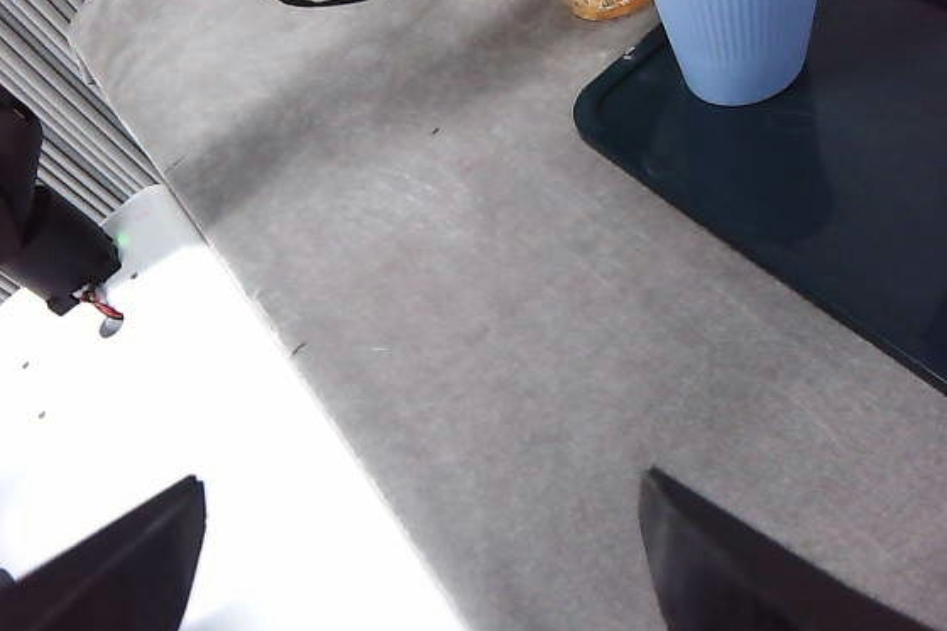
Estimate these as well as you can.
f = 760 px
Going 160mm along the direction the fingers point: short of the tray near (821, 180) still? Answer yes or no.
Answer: Yes
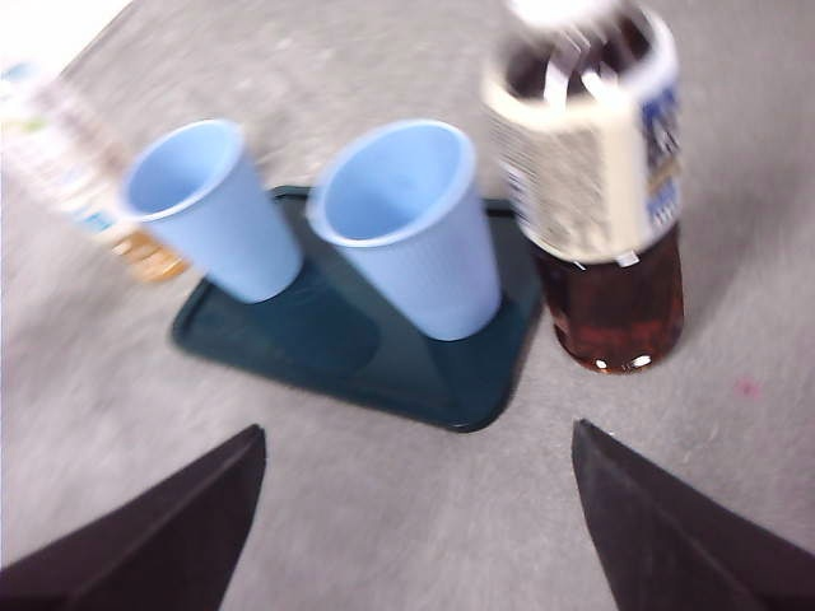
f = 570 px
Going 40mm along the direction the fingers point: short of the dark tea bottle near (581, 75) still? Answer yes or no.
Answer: Yes
